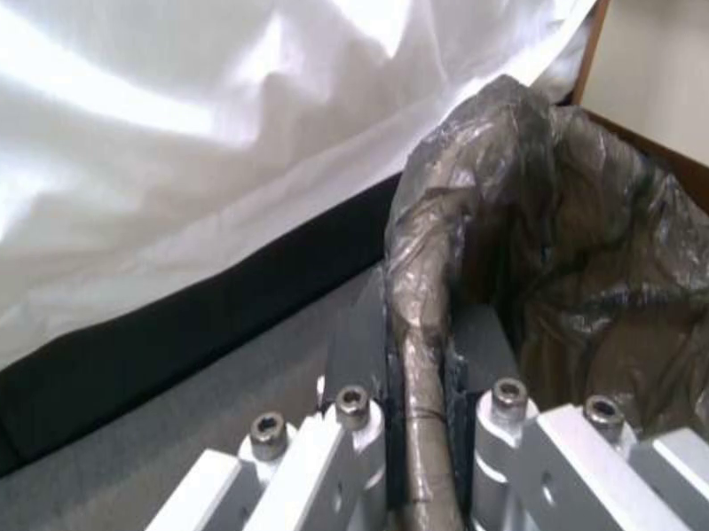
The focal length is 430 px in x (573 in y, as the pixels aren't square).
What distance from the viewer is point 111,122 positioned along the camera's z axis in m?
0.166

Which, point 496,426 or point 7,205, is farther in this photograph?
point 7,205

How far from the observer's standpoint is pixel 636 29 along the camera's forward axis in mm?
508

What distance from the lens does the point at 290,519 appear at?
0.234ft

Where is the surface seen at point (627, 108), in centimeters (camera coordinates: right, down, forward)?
(34.7, -14.9, 53.6)

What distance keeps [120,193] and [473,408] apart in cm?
14.9

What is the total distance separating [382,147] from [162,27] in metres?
0.133

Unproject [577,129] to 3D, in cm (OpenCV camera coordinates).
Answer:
(8.1, -3.7, 15.4)

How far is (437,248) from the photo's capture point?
12.5 cm

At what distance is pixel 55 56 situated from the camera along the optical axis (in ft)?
0.498

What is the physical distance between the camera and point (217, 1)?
18.8 centimetres

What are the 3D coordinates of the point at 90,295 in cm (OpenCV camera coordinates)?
(-11.0, 1.0, 18.3)

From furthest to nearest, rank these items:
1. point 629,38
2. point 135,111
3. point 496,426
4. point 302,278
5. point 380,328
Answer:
point 629,38, point 302,278, point 135,111, point 380,328, point 496,426

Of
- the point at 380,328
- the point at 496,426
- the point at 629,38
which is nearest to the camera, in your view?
the point at 496,426

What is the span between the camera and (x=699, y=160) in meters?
0.492

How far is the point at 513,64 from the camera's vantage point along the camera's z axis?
1.107 ft

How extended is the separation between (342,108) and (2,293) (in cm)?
16.5

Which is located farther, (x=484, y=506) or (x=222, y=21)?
(x=222, y=21)

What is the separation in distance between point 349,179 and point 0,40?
15.9 cm

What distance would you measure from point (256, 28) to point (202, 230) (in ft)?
0.243

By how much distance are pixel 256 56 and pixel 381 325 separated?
13.0 cm

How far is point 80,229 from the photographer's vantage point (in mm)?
168

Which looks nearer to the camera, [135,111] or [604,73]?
[135,111]
